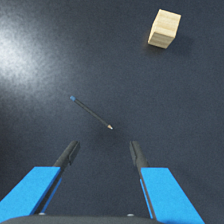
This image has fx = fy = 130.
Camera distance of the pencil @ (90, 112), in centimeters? Estimated at 23.2 cm.
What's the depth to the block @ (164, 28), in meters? The block @ (164, 28) sits about 0.213 m away.
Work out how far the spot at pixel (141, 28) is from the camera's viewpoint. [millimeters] Roughly 248 mm.
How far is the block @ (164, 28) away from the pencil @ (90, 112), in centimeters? About 17.3 cm apart.
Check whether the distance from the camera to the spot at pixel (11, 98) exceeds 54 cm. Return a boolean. False
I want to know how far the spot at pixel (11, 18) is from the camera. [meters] Somewhere near 0.245 m.
